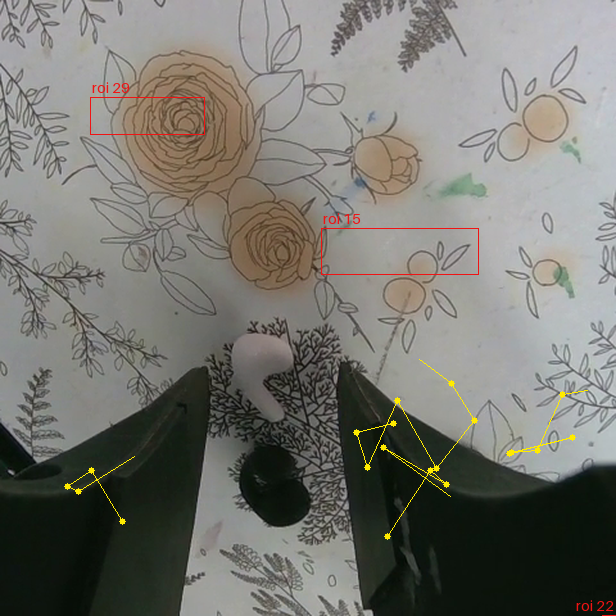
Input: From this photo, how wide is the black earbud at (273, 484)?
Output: 0.020 metres
